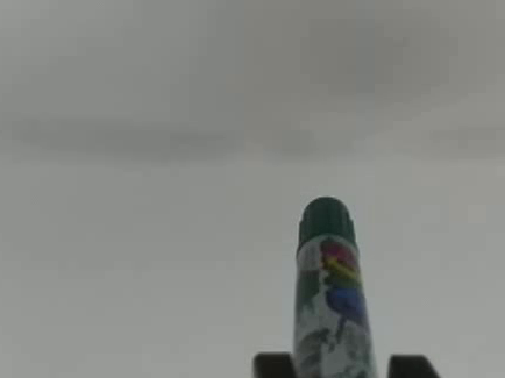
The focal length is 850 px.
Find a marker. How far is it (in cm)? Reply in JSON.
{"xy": [331, 320], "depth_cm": 19.0}
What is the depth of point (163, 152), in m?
0.32
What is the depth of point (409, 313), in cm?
38.2
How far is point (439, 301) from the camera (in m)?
0.37
